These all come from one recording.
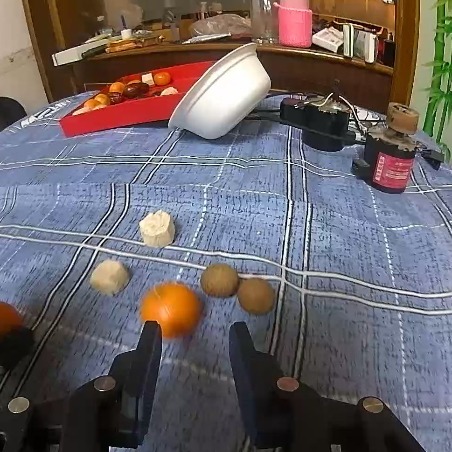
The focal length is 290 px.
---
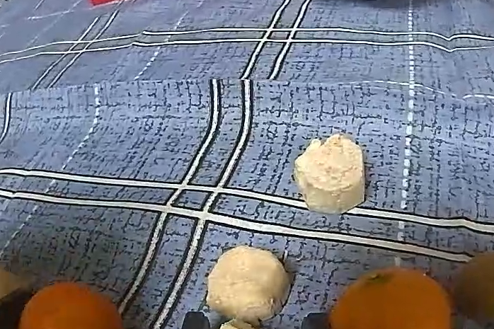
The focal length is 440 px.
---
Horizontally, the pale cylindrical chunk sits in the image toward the right.
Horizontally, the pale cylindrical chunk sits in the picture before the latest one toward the left.
